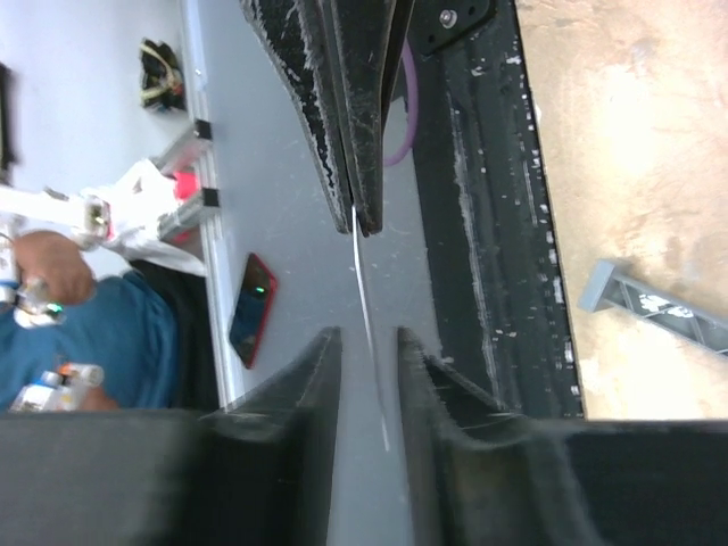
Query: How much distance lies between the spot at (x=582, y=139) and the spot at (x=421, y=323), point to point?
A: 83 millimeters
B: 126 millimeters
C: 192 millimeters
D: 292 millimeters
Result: C: 192 millimeters
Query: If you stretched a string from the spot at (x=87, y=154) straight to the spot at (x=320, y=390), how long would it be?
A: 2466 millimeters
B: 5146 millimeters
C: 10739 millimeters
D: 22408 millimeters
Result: A: 2466 millimeters
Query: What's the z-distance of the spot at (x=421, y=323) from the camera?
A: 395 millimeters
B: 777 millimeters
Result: A: 395 millimeters
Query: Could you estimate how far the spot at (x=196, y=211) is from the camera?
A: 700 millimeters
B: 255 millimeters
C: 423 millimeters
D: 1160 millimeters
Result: A: 700 millimeters
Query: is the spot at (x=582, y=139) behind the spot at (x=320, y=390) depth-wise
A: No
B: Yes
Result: B: Yes
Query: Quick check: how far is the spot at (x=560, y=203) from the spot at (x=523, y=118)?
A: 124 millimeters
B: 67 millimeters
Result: B: 67 millimeters
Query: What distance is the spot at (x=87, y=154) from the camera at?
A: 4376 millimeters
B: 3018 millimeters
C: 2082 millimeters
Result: C: 2082 millimeters
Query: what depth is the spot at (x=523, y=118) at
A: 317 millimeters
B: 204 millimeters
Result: A: 317 millimeters
